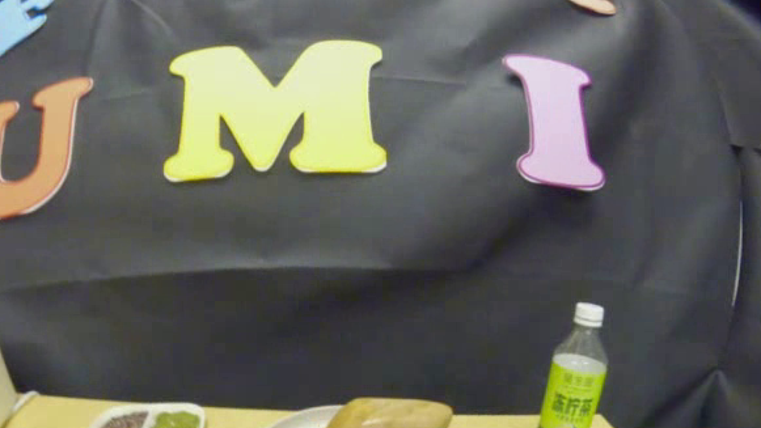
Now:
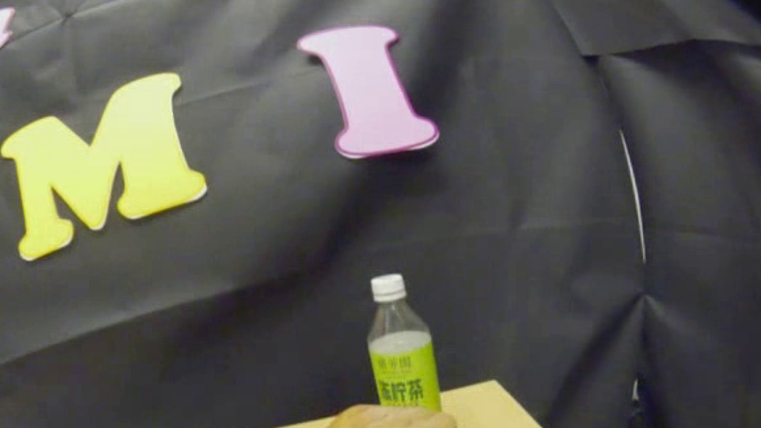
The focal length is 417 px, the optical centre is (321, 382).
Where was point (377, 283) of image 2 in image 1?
[582, 307]
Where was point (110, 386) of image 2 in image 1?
[222, 334]
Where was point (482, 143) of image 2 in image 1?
[632, 199]
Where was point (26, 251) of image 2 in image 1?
[172, 171]
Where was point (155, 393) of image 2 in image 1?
[269, 352]
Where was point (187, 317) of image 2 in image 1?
[333, 284]
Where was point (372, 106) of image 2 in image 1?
[557, 139]
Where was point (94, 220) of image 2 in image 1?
[260, 161]
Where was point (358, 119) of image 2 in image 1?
[541, 147]
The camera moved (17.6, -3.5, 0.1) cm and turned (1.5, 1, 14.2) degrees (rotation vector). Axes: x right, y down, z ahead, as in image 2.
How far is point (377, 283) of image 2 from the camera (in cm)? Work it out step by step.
Same point in image 1: (582, 307)
Lens distortion: too large to triangulate
Estimated depth ≈ 35.7 cm
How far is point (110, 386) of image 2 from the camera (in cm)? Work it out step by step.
Same point in image 1: (222, 334)
Lens distortion: too large to triangulate
Estimated depth ≈ 64.9 cm
